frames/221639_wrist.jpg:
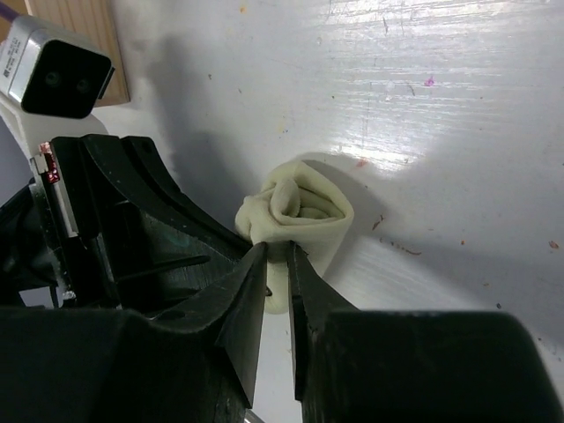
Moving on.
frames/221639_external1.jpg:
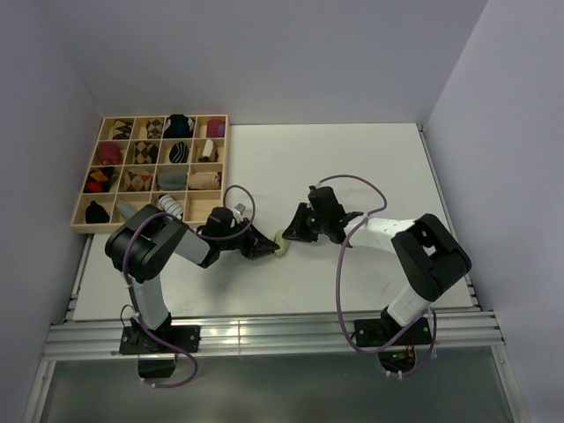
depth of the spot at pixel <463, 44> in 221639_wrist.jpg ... 4 inches
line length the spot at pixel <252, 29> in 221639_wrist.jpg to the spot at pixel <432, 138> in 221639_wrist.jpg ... 4 inches
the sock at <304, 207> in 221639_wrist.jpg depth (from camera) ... 6 inches
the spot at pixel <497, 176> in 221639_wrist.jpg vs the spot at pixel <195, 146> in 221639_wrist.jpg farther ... The spot at pixel <195, 146> in 221639_wrist.jpg
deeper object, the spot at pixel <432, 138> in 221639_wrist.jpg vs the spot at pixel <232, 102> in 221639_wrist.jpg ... The spot at pixel <232, 102> in 221639_wrist.jpg
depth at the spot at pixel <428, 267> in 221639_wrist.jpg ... 6 inches
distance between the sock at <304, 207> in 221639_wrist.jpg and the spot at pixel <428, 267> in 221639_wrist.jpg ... 2 inches
